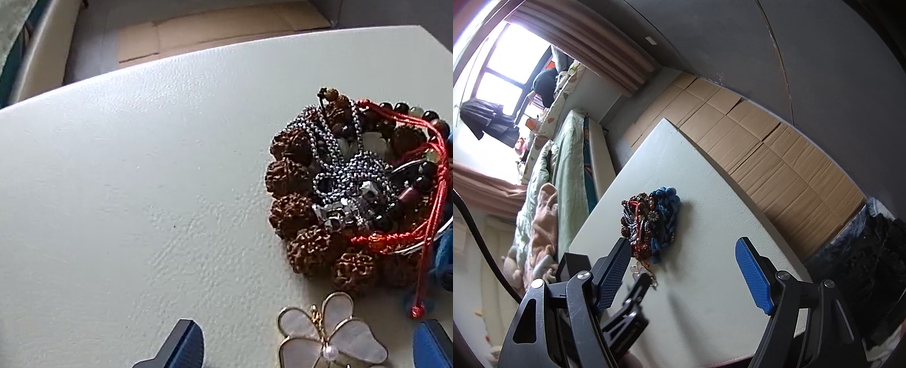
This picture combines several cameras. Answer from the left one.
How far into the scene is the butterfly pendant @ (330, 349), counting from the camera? about 112 millimetres
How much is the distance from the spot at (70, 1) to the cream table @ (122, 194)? about 1131 millimetres
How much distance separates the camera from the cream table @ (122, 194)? about 168 millimetres
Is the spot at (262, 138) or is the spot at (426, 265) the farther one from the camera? the spot at (262, 138)
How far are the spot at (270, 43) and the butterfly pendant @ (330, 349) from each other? about 196 millimetres
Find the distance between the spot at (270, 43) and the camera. about 238 millimetres
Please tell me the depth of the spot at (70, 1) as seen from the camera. about 1014 millimetres
